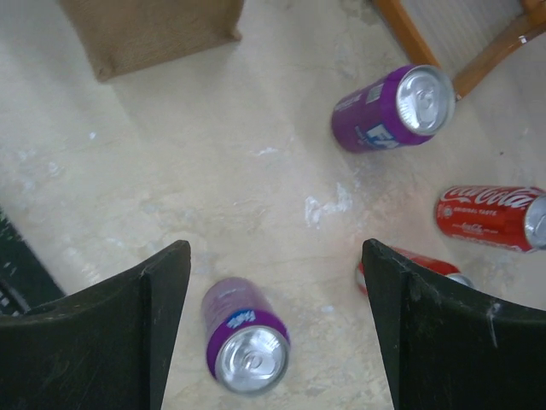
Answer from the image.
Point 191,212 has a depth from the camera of 0.331 m.
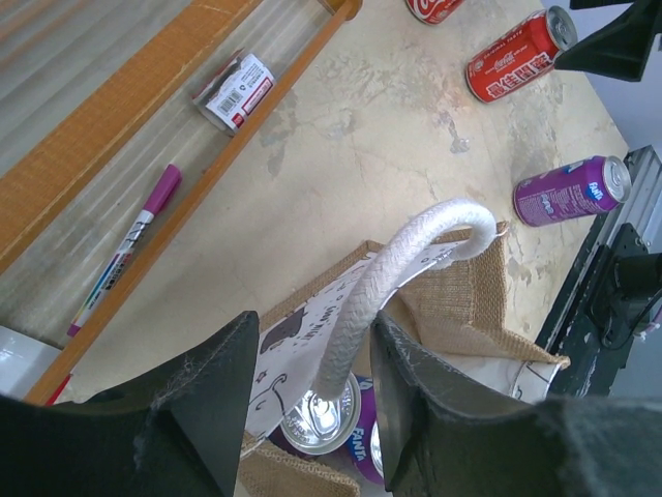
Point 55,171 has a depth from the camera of 0.150 m.
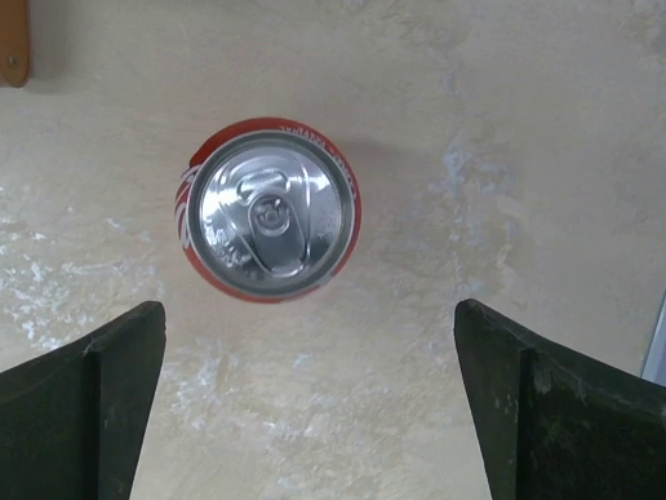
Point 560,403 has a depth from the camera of 0.088 m.
